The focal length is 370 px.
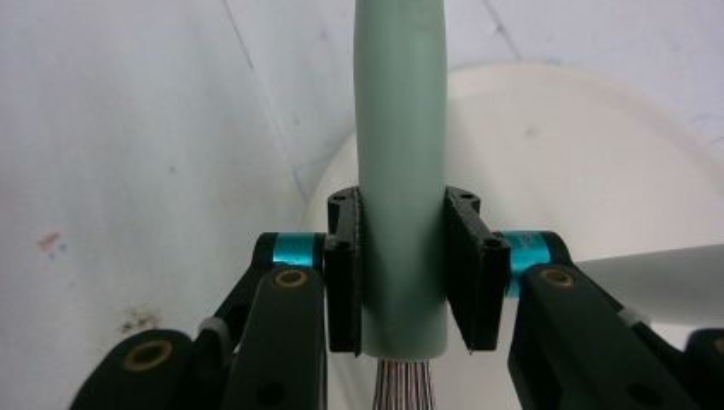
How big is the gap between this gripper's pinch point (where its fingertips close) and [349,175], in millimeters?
49

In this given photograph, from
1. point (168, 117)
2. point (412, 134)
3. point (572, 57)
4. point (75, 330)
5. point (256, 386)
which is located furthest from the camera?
point (572, 57)

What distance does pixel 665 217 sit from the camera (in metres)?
0.157

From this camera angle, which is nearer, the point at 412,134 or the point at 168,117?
the point at 412,134

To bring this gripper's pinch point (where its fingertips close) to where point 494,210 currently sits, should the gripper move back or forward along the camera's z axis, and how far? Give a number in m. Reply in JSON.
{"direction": "forward", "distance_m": 0.042}

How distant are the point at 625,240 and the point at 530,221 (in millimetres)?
41

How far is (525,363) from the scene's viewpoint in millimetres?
69

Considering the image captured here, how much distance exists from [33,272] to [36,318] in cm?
1.8

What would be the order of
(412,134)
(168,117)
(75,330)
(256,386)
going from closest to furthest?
1. (256,386)
2. (412,134)
3. (75,330)
4. (168,117)

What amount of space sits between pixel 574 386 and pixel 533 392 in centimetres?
1.7

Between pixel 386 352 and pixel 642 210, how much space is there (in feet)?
0.444

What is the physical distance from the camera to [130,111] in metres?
0.168

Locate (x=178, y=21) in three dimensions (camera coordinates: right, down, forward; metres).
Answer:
(-0.090, -0.090, 0.182)

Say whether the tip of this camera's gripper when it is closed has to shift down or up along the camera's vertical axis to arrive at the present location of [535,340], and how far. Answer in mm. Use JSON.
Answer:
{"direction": "down", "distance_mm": 18}

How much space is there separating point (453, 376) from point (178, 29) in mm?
199

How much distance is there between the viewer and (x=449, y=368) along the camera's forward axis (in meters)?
0.138

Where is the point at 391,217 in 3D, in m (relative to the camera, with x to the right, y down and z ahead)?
(0.007, 0.003, 0.091)

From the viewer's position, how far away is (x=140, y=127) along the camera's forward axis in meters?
0.166

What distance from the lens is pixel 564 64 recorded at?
0.189m

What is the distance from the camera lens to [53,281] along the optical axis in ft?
0.483

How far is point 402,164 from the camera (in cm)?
8.9

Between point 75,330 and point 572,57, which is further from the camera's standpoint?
point 572,57

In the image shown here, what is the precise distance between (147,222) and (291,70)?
9.4 cm

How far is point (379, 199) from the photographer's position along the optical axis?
0.301ft

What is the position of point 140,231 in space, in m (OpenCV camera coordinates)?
(-0.092, 0.011, 0.154)

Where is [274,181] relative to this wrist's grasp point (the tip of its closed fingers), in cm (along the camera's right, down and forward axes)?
(-4.7, -1.6, 5.1)

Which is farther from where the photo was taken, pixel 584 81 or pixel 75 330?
pixel 584 81
